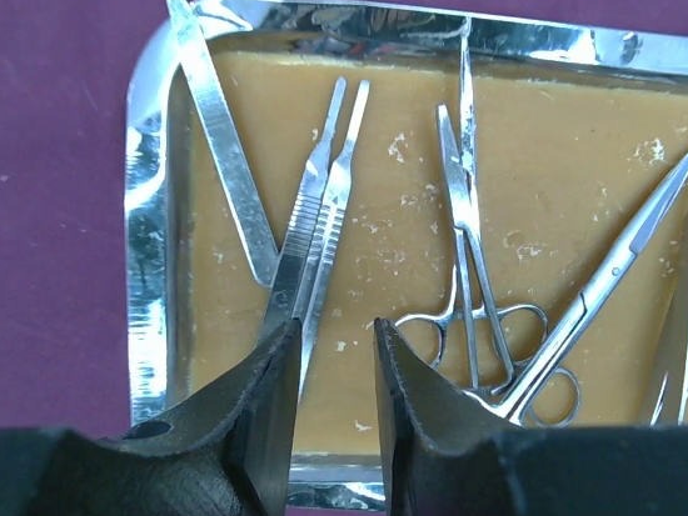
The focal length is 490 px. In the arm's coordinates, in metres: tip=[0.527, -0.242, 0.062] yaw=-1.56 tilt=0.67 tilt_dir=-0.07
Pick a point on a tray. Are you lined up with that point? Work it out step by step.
Tray: pixel (337, 28)
Going straight down, the gripper lands at: (335, 290)
Error right in the picture ≈ 0.000 m
Error up in the picture ≈ 0.093 m
Picture right, in the arm's axes = (cos(yaw), sin(yaw)) = (cos(-1.56), sin(-1.56)) = (0.011, -1.000)
Picture up, in the arm's axes = (-sin(yaw), cos(yaw)) = (1.000, 0.011)
Move = error right * picture right + error up * picture up = 0.000 * (0.011, -1.000) + 0.093 * (1.000, 0.011) = (0.093, 0.001) m
Target = tip + move = (0.527, -0.242) + (0.093, 0.001) = (0.620, -0.241) m
Length of the move = sqrt(0.093^2 + 0.001^2) = 0.093 m
Lined up (within 0.02 m)? 0.093 >= 0.02, so no
